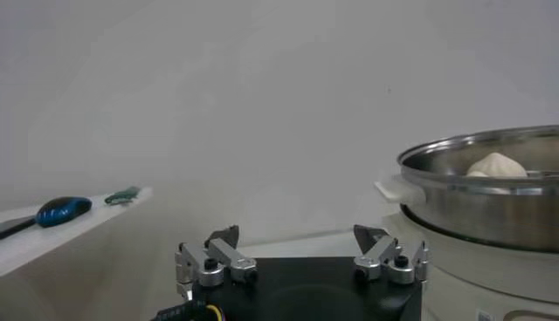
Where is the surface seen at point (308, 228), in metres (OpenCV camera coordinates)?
(0.068, 0.165, 0.732)

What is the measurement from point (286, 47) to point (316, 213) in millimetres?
402

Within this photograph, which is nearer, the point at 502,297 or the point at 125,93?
the point at 502,297

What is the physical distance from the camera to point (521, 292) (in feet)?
0.947

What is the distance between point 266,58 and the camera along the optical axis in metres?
0.651

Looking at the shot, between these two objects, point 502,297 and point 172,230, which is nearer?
point 502,297

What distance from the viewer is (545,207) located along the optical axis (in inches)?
10.03

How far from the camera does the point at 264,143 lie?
690 millimetres

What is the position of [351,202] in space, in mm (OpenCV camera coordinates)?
(172, 98, 713)

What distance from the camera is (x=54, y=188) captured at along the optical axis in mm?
732

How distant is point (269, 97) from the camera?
667 millimetres

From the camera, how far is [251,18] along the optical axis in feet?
2.084

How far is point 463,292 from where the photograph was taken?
33.3cm

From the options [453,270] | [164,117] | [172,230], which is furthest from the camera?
[172,230]

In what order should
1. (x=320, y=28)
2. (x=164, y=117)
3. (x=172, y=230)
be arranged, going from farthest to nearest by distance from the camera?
(x=172, y=230)
(x=164, y=117)
(x=320, y=28)

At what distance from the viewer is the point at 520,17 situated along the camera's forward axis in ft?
1.984

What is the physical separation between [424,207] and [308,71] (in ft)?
1.354

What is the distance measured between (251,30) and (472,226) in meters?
0.566

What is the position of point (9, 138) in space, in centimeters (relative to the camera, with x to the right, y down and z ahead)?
(-67.9, -6.2, 70.6)

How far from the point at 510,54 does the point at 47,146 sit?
110.6 cm

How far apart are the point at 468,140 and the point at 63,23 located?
0.884m

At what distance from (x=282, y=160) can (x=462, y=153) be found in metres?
0.372

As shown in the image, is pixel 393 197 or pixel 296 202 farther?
pixel 296 202
